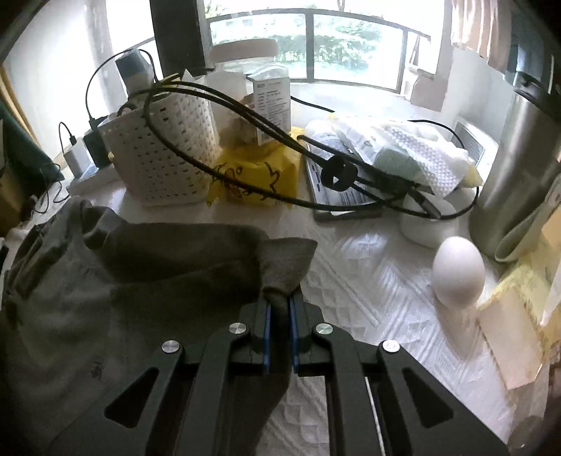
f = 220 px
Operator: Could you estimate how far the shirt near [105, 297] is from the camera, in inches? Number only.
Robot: 5.5
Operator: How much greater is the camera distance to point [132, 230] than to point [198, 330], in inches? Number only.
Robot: 1.2
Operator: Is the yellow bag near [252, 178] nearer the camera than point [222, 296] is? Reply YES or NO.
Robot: NO
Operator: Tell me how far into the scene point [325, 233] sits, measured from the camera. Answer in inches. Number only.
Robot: 6.8
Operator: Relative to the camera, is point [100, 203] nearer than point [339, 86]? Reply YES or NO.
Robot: YES
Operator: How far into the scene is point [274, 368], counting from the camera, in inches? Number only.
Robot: 4.3
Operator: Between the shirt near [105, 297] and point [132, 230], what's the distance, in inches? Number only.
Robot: 2.6
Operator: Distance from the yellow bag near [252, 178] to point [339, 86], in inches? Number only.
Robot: 64.3
